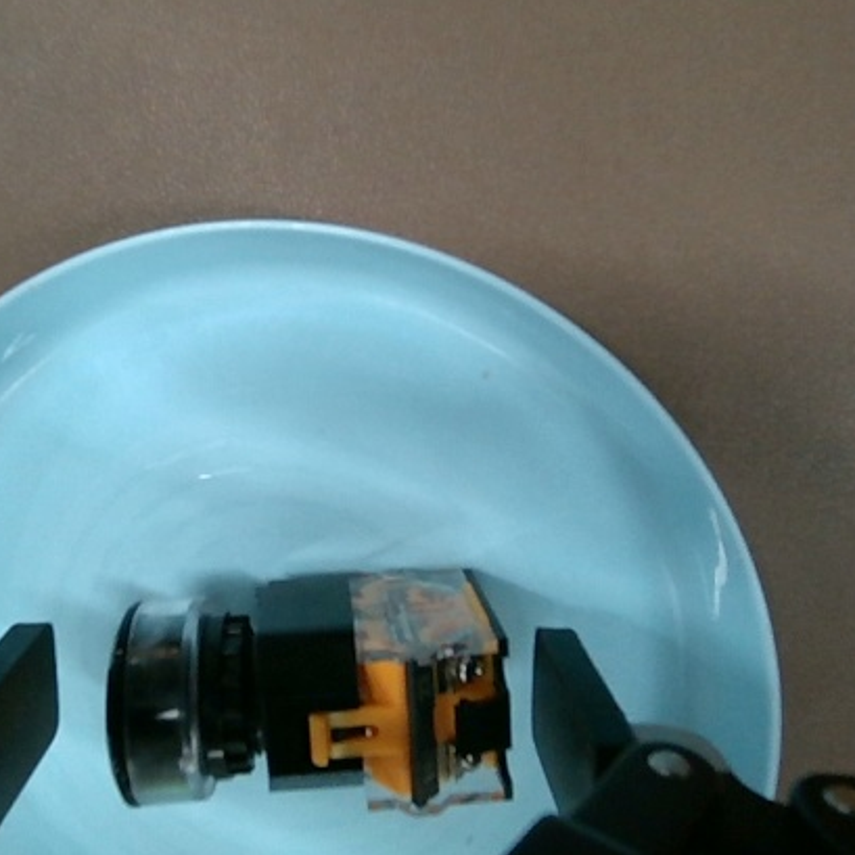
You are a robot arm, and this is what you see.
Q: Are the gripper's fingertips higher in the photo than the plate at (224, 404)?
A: No.
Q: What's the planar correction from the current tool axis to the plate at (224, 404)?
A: Needs 1.3cm left and 5.5cm up to point at the plate at (224, 404).
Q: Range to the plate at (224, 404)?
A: Close to 15.9cm.
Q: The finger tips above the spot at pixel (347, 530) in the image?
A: No.
